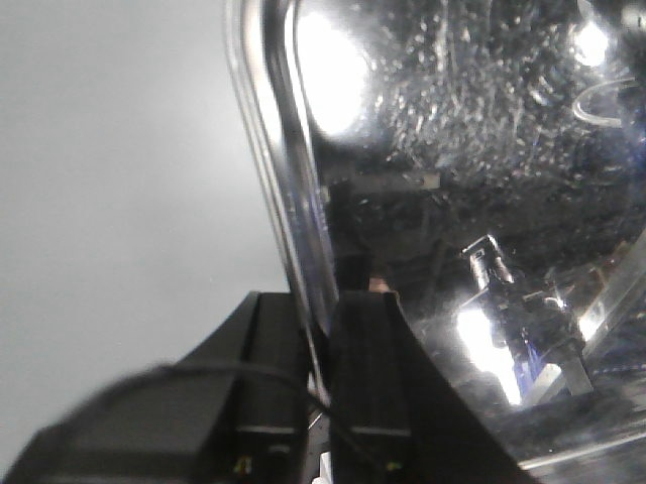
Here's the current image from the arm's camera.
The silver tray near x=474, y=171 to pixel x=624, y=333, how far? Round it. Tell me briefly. About 3 in, straight-line.
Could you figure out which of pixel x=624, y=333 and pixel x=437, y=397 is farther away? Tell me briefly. pixel x=624, y=333
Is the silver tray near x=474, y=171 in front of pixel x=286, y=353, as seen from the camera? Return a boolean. false
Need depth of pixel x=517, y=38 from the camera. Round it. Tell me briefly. The depth is 5 in.
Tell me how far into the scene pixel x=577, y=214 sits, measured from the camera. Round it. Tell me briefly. 6 in from the camera.
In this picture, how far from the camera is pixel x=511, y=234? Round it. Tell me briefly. About 6 in from the camera.
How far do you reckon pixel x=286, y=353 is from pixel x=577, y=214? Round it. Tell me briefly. Looks like 4 in.
